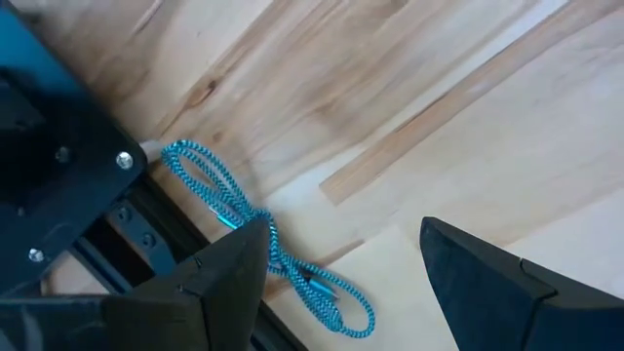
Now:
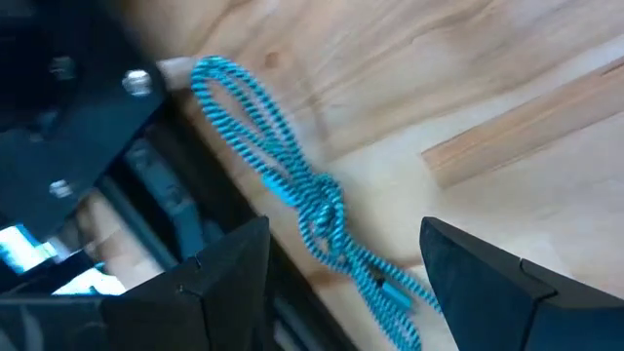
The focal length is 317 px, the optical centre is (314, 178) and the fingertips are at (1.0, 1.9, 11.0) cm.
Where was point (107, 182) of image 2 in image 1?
[84, 242]
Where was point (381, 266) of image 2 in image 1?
[307, 268]
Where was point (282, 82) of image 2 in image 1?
[225, 151]
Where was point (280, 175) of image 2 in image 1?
[230, 212]
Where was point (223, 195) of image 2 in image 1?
[187, 235]
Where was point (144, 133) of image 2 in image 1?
[125, 195]
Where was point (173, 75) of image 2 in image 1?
[147, 153]
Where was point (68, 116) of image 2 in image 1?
[56, 190]
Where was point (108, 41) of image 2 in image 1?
[102, 134]
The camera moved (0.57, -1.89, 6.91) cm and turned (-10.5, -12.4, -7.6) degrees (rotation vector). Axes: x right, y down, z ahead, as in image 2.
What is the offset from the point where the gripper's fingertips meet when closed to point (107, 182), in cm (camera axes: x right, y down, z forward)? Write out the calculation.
Match in image 1: (84, 242)
Lens distortion: small
Without the rotation = (84, 242) rotated by (10.5, 12.4, 7.6) degrees = (176, 156)
Parallax in x = 176 − 107 = 69 px
Pixels from centre = 176 − 314 = -138 px
Depth = (focal length × move right − pixels from centre × move ahead) / parallax = (317 × 0.57 − (-138) × 6.91) / 69 = (180.69 − (-953.58)) / 69 = 1134.27 / 69 = 16.4 cm
Right of the camera = (x − centre x) × depth / focal length = (107 − 314) × 16.4 / 317 = -10.7 cm
Down from the camera = (y − centre y) × depth / focal length = (182 − 178) × 16.4 / 317 = 0.2 cm
Offset = (right, down, depth) − fingertips = (-10.7, 0.2, 16.4) − (1.0, 1.9, 11.0) = (-11.7, -1.7, 5.4) cm
Between the fingers? no
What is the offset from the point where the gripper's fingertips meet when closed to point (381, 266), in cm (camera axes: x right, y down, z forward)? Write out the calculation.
Match in image 1: (307, 268)
Lens distortion: small
Without the rotation = (307, 268) rotated by (10.5, 12.4, 7.6) degrees = (368, 211)
Parallax in y = 211 − 266 = -55 px
Pixels from centre = 211 − 178 = 33 px
Depth = (focal length × move down − pixels from centre × move ahead) / parallax = (317 × (-1.89) − 33 × 6.91) / (-55) = (-599.13 − 228.03) / (-55) = -827.16 / (-55) = 15.0 cm
Right of the camera = (x − centre x) × depth / focal length = (381 − 314) × 15.0 / 317 = 3.2 cm
Down from the camera = (y − centre y) × depth / focal length = (266 − 178) × 15.0 / 317 = 4.2 cm
Offset = (right, down, depth) − fingertips = (3.2, 4.2, 15.0) − (1.0, 1.9, 11.0) = (2.2, 2.3, 4.0) cm
Between the fingers? no
